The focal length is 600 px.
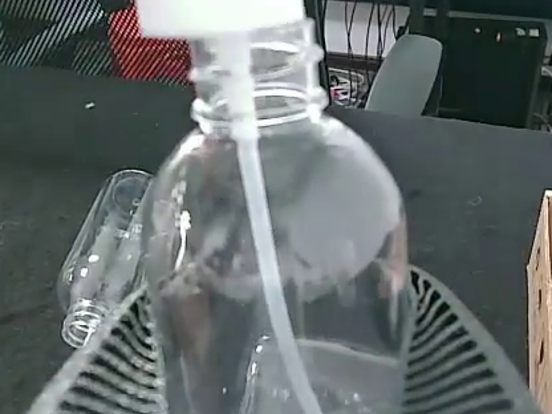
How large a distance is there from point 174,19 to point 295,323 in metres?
0.048

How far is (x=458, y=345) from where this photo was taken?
3.76 inches

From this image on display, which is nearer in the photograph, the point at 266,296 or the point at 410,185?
the point at 266,296

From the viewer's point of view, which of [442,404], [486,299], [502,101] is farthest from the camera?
[502,101]

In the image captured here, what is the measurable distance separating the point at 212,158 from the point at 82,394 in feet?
0.127

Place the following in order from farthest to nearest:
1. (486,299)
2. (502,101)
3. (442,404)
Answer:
(502,101)
(486,299)
(442,404)

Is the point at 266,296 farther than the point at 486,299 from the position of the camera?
No

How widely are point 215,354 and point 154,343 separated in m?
0.013

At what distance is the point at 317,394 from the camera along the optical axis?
0.096 meters

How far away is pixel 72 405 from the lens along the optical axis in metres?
0.089

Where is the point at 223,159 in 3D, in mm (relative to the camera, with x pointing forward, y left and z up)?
(91, 8, 7)

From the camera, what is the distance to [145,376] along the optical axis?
99mm

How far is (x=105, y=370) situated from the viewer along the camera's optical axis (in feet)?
0.317

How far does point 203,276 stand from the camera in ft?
0.307

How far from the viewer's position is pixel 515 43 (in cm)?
146.5

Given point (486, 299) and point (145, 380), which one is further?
point (486, 299)

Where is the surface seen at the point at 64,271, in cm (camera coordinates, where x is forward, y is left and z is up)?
(35.2, 11.7, -3.5)

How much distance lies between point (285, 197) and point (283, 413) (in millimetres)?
35

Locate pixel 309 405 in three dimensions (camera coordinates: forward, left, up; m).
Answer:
(0.096, -0.005, -0.031)

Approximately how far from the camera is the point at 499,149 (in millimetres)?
403

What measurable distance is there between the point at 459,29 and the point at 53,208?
1.363m

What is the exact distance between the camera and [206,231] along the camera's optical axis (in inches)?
3.67
